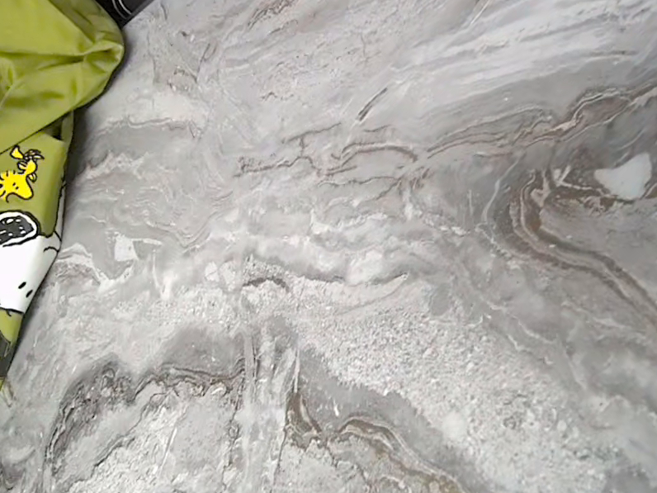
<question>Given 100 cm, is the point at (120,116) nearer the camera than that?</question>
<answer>Yep.</answer>
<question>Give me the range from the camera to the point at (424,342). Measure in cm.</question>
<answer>About 27.4 cm.</answer>
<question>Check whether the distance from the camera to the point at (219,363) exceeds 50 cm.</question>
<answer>Nope.</answer>
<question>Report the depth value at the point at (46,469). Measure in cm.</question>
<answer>About 43.2 cm.</answer>
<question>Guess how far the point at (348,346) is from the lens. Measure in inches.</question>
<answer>About 11.8 in.</answer>
